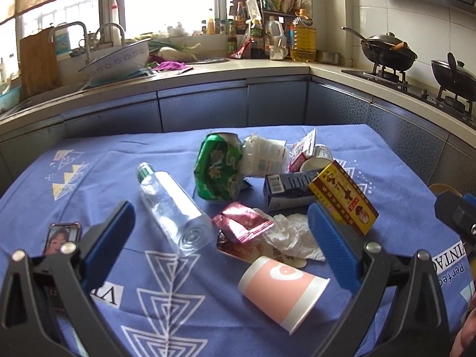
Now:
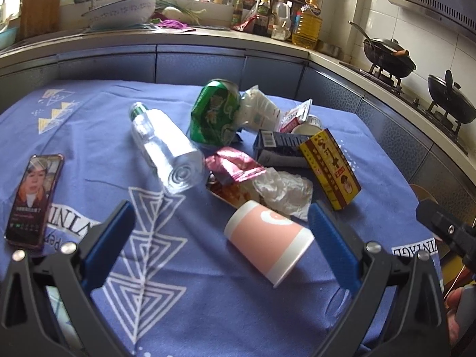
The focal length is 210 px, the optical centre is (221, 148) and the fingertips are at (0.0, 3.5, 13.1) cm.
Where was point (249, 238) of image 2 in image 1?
[262, 294]
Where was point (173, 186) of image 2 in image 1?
[186, 247]
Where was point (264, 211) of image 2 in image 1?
[274, 268]
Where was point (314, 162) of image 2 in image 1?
[326, 200]
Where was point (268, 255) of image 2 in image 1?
[282, 306]
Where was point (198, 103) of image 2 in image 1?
[199, 160]
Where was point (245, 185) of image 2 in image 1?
[257, 237]
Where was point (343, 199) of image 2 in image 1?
[360, 230]
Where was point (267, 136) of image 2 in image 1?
[274, 182]
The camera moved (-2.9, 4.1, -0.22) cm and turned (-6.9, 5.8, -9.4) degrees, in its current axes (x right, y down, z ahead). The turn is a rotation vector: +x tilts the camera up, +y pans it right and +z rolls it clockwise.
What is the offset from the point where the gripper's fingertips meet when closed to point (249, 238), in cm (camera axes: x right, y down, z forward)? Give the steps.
Same point in image 1: (262, 294)
Lens distortion: large, but it mostly cancels out here
Without the rotation = (262, 294) rotated by (6.9, -5.8, 9.4) degrees = (218, 261)
Parallax in x = 218 - 249 = -31 px
Pixels from centre = 218 - 221 = -3 px
Depth = (focal length * move right - pixels from centre * move ahead) / parallax = (210 * (-2.9) - (-3) * (-0.22)) / (-31) = (-609 - 0.66) / (-31) = -609.66 / (-31) = 19.7 cm
Right of the camera ~ 2.9 cm
Down from the camera ~ 9.2 cm
From the fingertips = (right, down, depth) - fingertips = (2.9, 9.2, 19.7) - (0.0, 3.5, 13.1) = (2.9, 5.7, 6.6) cm
Would closing now pinch that exact spot? no
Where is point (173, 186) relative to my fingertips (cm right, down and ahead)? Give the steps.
Same point in image 1: (186, 247)
Lens distortion: too large to triangulate
Estimated depth ~ 24.9 cm
Right of the camera ~ -5.9 cm
Down from the camera ~ 4.7 cm
From the fingertips = (right, down, depth) - fingertips = (-5.9, 4.7, 24.9) - (0.0, 3.5, 13.1) = (-5.9, 1.2, 11.8) cm
Would closing now pinch that exact spot? no
